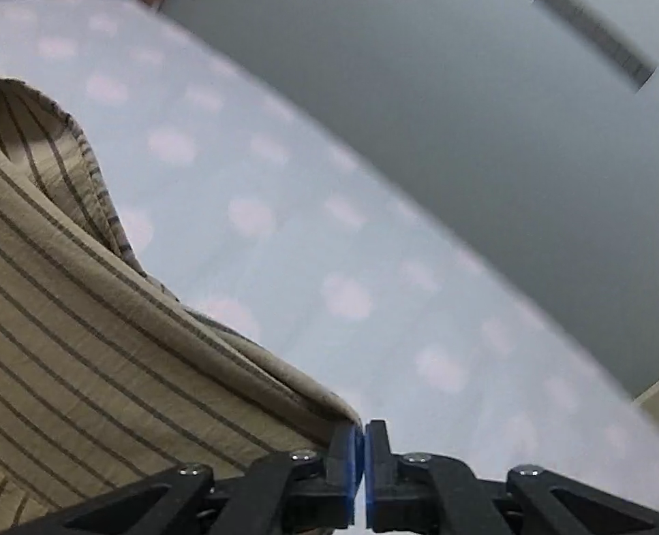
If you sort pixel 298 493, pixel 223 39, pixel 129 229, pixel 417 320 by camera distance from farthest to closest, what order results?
1. pixel 223 39
2. pixel 417 320
3. pixel 129 229
4. pixel 298 493

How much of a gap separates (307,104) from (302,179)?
819 mm

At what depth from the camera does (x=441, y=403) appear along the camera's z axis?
1.982ft

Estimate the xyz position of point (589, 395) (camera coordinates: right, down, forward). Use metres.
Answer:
(0.480, 0.232, 0.839)

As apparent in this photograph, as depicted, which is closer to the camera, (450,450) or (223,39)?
(450,450)

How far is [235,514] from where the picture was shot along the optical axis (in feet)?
0.244

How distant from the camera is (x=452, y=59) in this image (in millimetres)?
1322

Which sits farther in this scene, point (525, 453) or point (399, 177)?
point (399, 177)

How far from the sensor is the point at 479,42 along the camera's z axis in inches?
50.29

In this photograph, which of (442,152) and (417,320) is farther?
(442,152)

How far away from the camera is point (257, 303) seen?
22.04 inches

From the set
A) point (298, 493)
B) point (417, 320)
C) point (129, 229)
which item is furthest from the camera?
point (417, 320)

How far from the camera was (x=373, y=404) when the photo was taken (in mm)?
543

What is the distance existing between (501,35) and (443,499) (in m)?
1.424

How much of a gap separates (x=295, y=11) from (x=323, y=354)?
4.163ft

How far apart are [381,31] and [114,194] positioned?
3.565ft

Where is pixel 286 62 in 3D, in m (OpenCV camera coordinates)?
(-0.141, -0.647, 1.521)

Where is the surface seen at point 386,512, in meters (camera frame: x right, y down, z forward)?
(0.010, 0.047, 0.090)

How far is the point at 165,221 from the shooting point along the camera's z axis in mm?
572

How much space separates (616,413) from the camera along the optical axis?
2.801 feet

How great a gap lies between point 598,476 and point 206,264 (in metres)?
0.658

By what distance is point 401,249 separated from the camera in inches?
32.30

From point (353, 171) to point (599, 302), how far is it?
87.4 centimetres
